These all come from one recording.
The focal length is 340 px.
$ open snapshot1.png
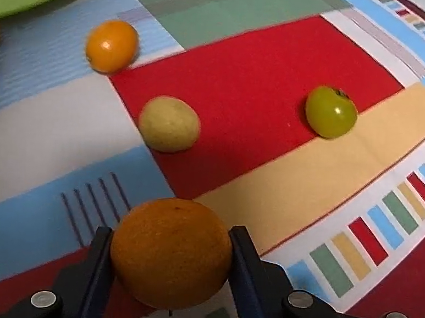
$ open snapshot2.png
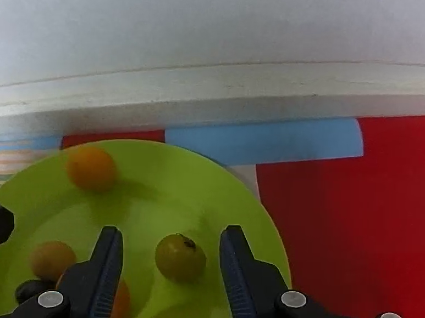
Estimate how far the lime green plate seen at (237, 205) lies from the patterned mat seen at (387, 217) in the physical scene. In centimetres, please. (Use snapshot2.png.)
11.2

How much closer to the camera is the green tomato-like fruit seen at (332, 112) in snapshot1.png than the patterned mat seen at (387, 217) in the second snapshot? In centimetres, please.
4.0

